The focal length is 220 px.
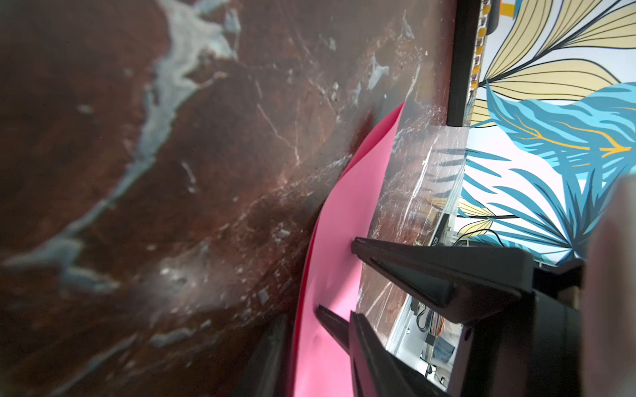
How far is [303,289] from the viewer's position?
103 mm

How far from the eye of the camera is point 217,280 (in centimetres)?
6.8

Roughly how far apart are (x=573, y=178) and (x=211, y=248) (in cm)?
72.9

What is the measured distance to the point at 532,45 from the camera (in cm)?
41.9

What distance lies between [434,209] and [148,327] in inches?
15.44

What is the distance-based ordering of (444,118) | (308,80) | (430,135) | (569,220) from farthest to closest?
(569,220), (444,118), (430,135), (308,80)

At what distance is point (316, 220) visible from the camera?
0.103 meters

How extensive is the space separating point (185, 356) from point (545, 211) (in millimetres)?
781

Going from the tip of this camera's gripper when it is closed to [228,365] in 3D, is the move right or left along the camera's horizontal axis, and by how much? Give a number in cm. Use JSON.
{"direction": "left", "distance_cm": 3.2}

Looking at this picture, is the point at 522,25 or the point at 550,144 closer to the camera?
the point at 522,25

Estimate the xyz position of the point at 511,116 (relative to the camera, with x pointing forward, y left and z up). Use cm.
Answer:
(49.4, -43.3, 16.8)

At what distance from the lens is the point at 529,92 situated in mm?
455

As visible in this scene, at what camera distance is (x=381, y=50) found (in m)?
0.115

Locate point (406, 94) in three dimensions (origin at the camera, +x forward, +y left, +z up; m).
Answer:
(0.157, -0.063, 0.068)

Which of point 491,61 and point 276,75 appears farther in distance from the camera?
point 491,61

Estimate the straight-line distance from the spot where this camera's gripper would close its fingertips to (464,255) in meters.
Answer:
0.074

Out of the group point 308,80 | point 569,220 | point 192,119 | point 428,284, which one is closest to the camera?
point 192,119

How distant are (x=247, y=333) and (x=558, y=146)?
0.682m

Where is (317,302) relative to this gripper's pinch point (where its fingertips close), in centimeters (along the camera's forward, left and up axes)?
(2.0, 0.0, -0.1)

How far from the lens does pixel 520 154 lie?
0.520 m

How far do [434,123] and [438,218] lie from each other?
241 millimetres

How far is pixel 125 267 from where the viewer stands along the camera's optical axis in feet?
0.160

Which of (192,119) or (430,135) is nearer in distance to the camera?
(192,119)

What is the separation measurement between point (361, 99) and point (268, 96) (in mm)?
58

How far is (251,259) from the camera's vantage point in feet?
0.252

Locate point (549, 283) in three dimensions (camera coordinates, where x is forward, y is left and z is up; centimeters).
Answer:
(10.3, -10.7, -3.7)

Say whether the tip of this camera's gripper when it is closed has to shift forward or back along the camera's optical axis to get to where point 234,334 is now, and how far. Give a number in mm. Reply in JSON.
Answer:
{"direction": "back", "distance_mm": 17}
